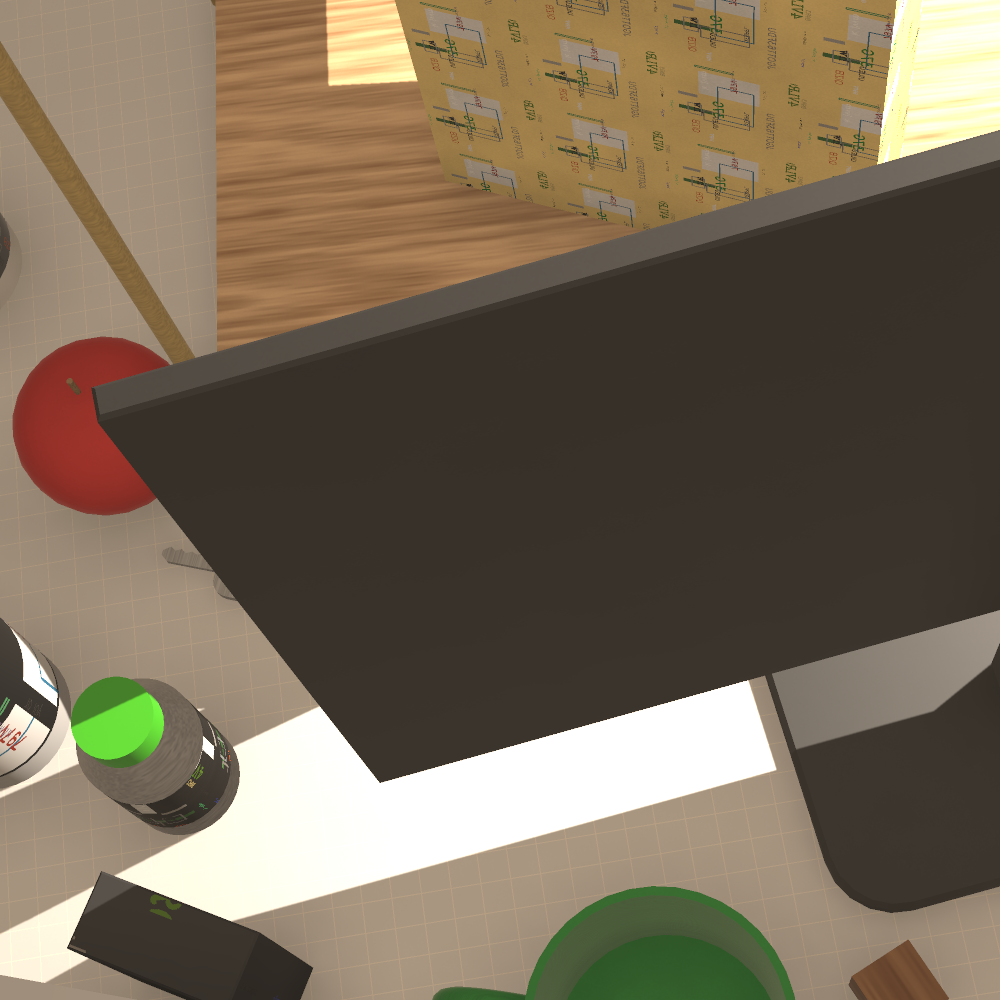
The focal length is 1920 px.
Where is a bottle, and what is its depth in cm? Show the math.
Pixel: (154, 754)
Endpoints: (110, 797), (195, 709)
Apparent size = √((195 - 110)² + (797 - 709)²) = 122 px
Actual size ≈ 4.4 cm
Depth = focal length × actual size / apparent size = 1920 × 4.4 / 122 = 69.2 cm
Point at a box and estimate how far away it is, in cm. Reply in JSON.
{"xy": [183, 947], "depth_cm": 64.9}
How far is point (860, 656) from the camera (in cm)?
73.7
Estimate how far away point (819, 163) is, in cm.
71.9
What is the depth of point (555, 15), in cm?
68.9
